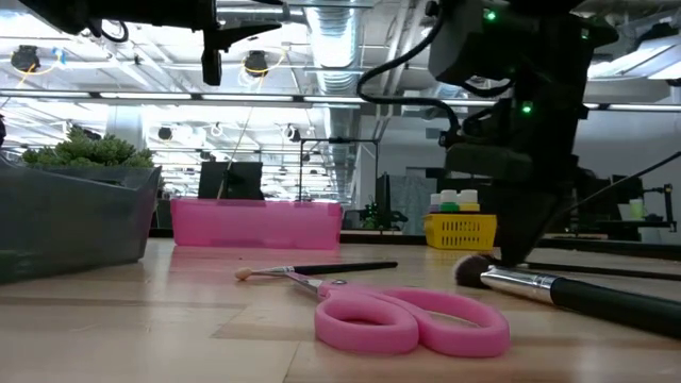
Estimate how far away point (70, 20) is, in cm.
39.7
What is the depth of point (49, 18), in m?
0.389
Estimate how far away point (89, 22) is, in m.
0.370
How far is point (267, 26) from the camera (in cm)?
43.5
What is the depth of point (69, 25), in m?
0.402
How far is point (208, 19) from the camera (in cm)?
41.1
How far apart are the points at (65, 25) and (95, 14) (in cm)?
5.5
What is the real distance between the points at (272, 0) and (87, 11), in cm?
19.6
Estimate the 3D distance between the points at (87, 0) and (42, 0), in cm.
4.6
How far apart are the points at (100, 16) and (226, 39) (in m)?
0.135
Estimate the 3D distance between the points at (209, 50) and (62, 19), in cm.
15.6
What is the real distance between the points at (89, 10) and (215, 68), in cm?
13.3
